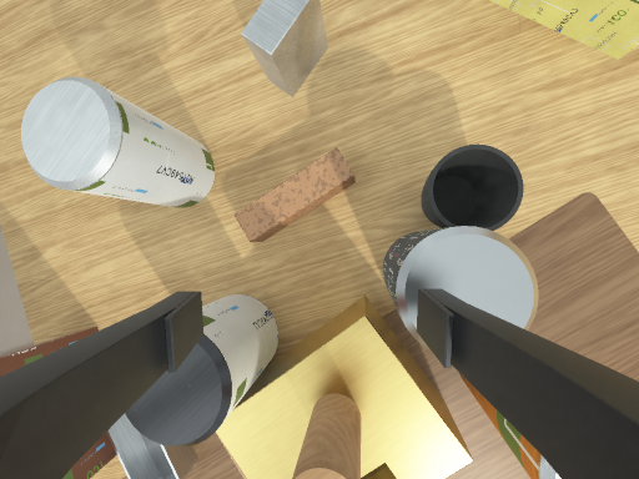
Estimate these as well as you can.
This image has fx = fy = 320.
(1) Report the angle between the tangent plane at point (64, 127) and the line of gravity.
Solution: 90°
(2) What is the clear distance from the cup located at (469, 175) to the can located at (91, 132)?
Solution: 18.0 cm
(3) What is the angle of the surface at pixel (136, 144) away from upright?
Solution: 0°
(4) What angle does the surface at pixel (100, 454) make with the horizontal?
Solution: 90°
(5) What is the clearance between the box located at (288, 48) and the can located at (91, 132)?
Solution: 8.5 cm
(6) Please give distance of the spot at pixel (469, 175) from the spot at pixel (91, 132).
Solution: 25.9 cm
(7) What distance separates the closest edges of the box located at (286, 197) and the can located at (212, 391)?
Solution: 5.1 cm
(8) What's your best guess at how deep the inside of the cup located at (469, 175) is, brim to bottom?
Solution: 5.9 cm
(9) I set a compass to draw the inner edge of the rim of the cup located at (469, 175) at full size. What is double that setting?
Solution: 5.2 cm
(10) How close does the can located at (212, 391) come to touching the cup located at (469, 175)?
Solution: 15.4 cm
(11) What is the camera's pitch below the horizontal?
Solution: 82°
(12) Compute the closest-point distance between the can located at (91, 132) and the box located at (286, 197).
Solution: 4.4 cm
